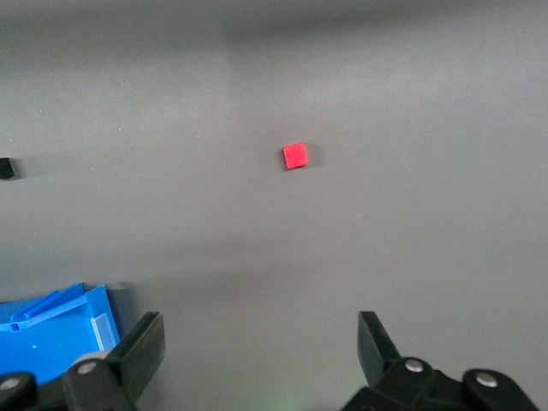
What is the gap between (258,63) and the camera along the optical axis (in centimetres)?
55.2

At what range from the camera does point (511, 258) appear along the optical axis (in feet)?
1.953

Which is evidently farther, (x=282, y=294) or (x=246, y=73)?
(x=282, y=294)

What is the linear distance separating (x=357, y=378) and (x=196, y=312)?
1.155ft

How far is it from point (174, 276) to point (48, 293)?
272 millimetres

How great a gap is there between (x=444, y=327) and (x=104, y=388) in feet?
2.232

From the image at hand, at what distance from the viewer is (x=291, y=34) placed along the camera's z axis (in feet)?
1.769

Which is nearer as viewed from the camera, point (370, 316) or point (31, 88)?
point (370, 316)

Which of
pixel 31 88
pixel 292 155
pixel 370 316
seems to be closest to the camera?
pixel 370 316

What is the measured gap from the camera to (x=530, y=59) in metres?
0.525

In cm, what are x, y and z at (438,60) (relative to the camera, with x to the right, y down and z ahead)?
(26.4, -23.8, 53.3)

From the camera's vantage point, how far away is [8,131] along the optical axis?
0.605 m

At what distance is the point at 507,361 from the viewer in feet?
2.097

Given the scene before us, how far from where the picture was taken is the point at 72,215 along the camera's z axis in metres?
0.632

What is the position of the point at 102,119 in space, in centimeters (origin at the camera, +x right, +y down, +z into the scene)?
(-31.2, -15.7, 59.0)

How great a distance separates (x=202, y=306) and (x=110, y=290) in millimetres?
190

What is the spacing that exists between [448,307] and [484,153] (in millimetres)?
291

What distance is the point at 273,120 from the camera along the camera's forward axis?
22.46 inches

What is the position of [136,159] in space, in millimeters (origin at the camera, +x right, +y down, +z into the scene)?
(-254, -86, 601)

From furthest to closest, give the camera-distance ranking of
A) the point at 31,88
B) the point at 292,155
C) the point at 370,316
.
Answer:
1. the point at 31,88
2. the point at 292,155
3. the point at 370,316

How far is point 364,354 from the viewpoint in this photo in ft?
0.451

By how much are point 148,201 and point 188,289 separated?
0.617ft
